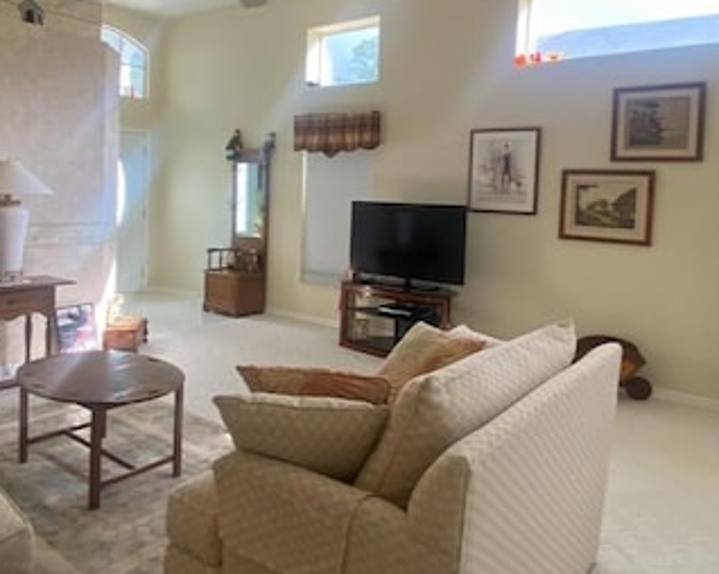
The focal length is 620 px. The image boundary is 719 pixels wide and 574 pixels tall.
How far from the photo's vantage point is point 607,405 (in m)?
2.31

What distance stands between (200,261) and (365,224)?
105 inches

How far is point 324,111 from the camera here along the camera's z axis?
5.98 m

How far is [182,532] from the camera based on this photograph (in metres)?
1.82

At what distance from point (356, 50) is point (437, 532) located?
5.37m

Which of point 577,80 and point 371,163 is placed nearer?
point 577,80

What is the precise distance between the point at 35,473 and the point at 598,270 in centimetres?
390

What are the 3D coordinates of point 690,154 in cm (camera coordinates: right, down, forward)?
(217, -91, 434)

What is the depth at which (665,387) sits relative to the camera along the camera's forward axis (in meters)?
4.65

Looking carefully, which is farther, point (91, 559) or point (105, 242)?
point (105, 242)

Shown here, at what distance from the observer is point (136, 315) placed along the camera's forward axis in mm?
6249

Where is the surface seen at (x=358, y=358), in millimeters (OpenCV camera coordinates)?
(-47, 560, 5315)

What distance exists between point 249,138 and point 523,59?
305 cm

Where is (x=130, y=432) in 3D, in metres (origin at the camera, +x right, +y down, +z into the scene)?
(-1.27, 0.78, 3.39)

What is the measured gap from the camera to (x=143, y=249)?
24.5 feet

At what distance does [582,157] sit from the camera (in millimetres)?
4726

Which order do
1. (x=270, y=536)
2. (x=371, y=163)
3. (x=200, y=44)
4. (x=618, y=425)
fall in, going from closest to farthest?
(x=270, y=536) < (x=618, y=425) < (x=371, y=163) < (x=200, y=44)

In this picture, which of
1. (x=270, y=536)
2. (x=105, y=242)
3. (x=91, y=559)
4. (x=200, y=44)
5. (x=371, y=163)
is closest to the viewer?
(x=270, y=536)

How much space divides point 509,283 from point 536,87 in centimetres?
156

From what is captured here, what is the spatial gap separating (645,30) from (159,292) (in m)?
5.76

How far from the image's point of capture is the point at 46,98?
4170 mm

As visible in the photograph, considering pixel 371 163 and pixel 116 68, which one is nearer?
pixel 116 68

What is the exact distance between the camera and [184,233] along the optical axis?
7374mm
